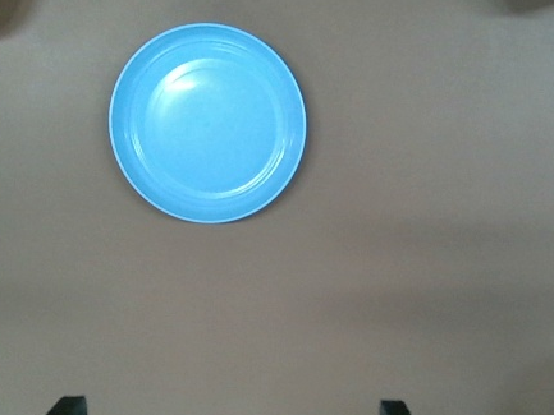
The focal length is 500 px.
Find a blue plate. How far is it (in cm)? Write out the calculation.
Position in the image: (209, 124)
Endpoints: (207, 24), (207, 222)
Apparent size = 222 - 24 = 198 px
True size ≈ 20.0 cm
Depth = focal length · true size / apparent size = 500 · 20.0 / 198 = 50.5 cm
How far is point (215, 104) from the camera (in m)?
0.514
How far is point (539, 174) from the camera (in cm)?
53.8
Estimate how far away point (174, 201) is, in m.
0.529
